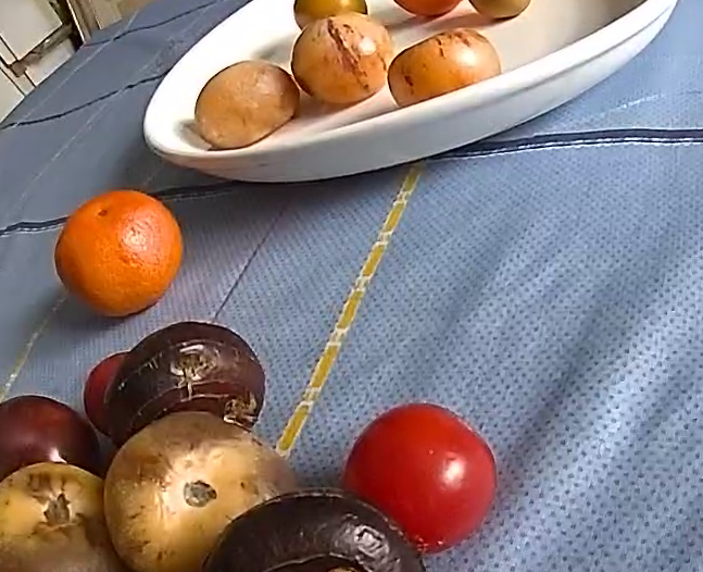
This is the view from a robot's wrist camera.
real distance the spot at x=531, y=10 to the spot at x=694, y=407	8.8 inches.
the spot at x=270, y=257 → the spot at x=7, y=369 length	5.4 inches.
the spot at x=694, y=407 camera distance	5.2 inches.
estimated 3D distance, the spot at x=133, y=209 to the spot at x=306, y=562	6.4 inches.
